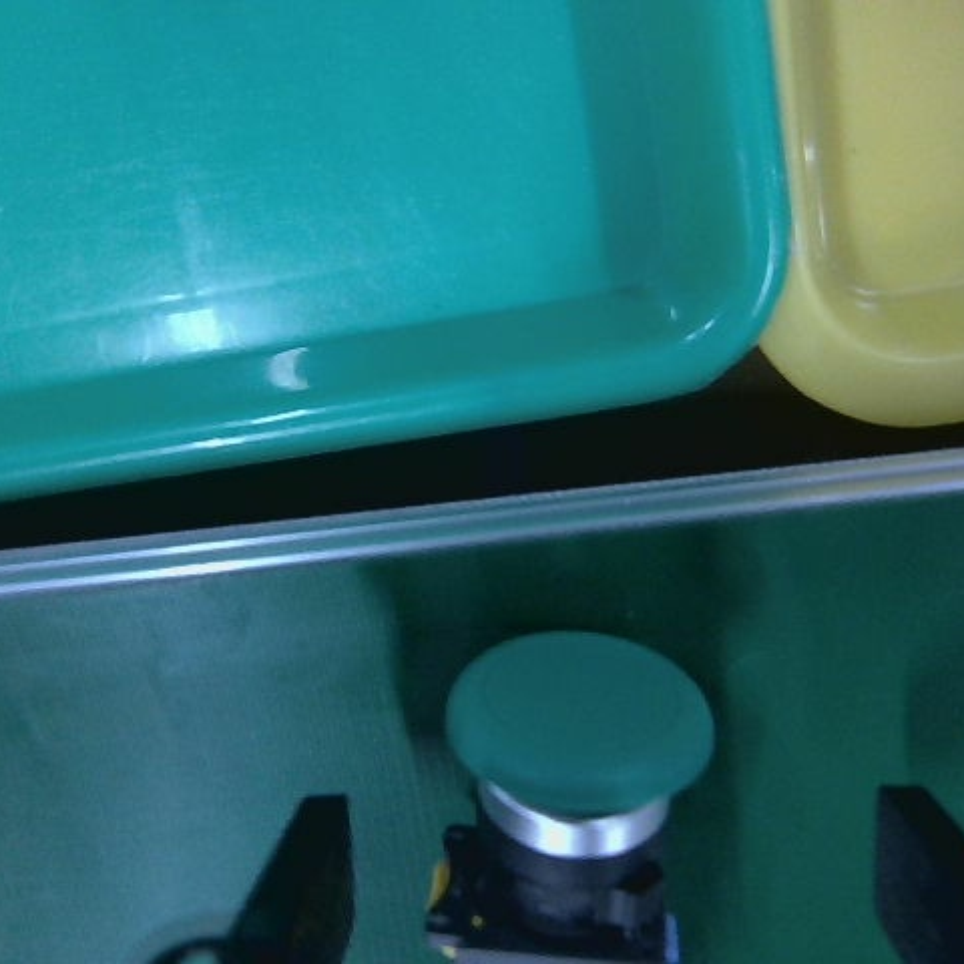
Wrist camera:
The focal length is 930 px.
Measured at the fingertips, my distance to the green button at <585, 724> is 2.2 centimetres.
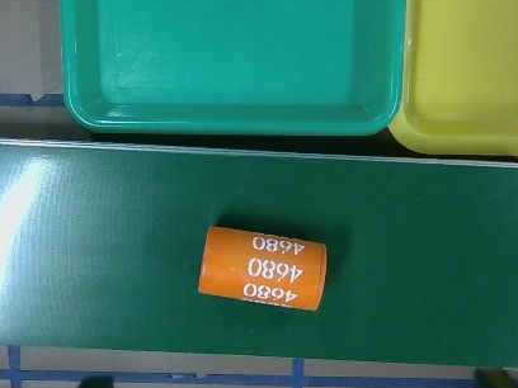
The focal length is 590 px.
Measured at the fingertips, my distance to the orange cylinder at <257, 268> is 22.8 centimetres.
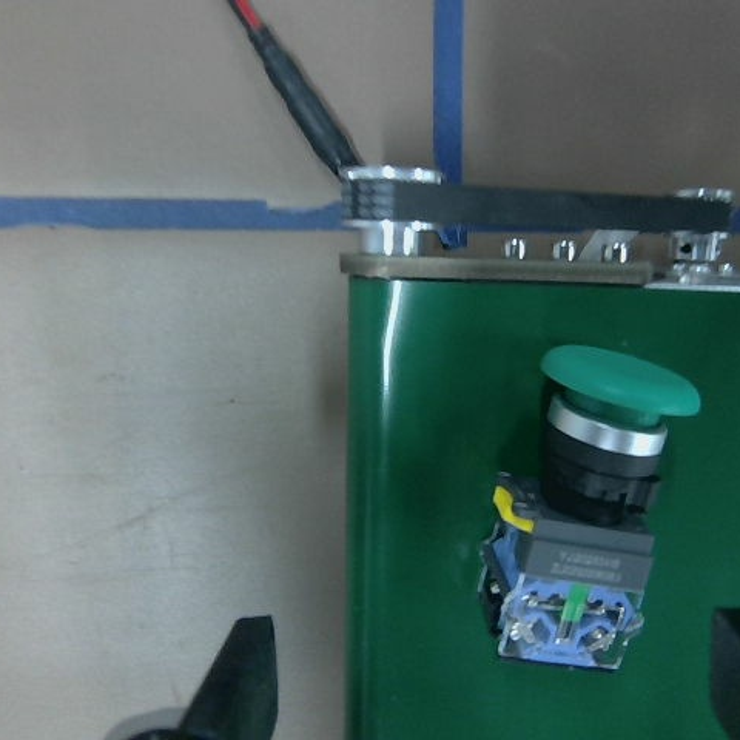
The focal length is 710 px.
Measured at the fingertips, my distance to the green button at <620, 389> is 6.7 centimetres.
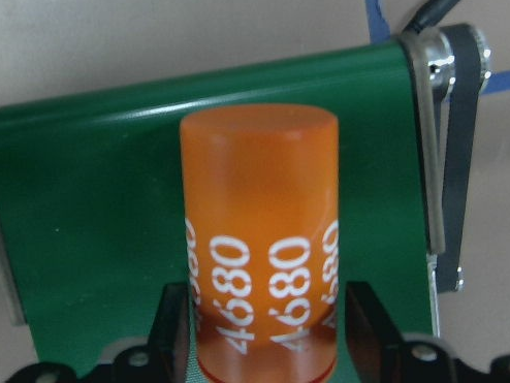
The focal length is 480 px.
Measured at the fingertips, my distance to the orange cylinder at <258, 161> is 6.8 centimetres.
